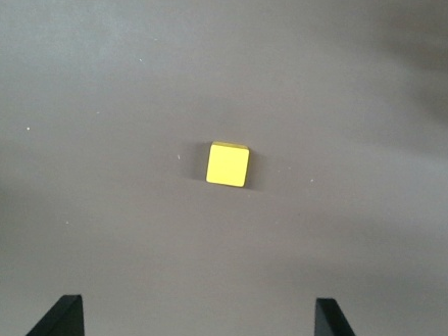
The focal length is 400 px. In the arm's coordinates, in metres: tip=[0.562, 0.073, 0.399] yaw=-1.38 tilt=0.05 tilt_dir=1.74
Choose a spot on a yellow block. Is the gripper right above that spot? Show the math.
Yellow block: pixel (230, 157)
Going straight down, the gripper lands at: (231, 177)
Error right in the image ≈ -0.001 m
Error up in the image ≈ 0.027 m
Image right, in the arm's axes = (cos(yaw), sin(yaw)) = (cos(-1.38), sin(-1.38)) = (0.190, -0.982)
Image up, in the arm's axes = (-sin(yaw), cos(yaw)) = (0.982, 0.190)
Move = error right × image right + error up × image up = -0.001 × (0.190, -0.982) + 0.027 × (0.982, 0.190) = (0.026, 0.006) m
Goal = tip + move = (0.562, 0.073) + (0.026, 0.006) = (0.588, 0.079) m
Length of the move = √(0.026² + 0.006²) = 0.027 m
Lined up (within 0.02 m)? 0.027 ≥ 0.02, so no
